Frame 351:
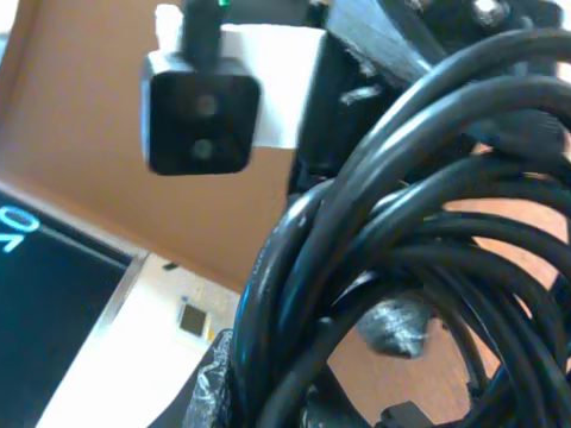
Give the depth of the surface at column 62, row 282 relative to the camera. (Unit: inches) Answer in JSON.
{"answer_in": 30.9}
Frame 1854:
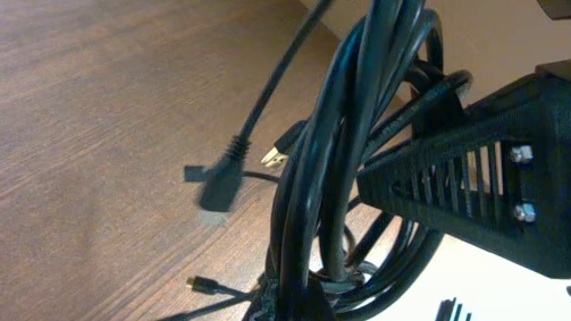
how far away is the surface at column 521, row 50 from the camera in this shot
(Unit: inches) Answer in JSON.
{"answer_in": 25.8}
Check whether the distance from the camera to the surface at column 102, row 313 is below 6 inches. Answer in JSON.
{"answer": false}
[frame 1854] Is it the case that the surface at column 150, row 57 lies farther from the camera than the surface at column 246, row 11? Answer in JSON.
{"answer": false}
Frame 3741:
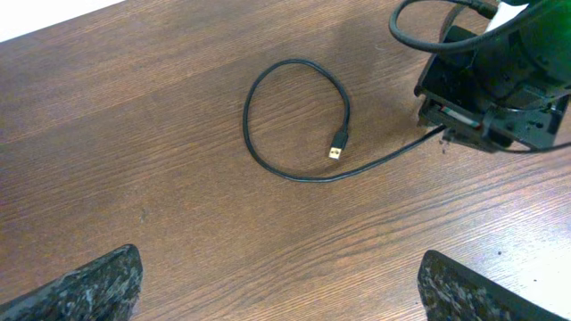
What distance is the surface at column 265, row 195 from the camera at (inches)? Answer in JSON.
{"answer_in": 12.8}
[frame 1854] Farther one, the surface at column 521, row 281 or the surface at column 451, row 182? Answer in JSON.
{"answer": "surface at column 521, row 281"}
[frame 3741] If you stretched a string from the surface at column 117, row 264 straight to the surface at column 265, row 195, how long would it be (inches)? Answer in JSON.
{"answer_in": 9.7}
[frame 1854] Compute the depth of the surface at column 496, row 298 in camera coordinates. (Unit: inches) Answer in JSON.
{"answer_in": 24.7}
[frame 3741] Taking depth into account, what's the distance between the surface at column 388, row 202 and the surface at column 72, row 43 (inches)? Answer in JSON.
{"answer_in": 17.7}
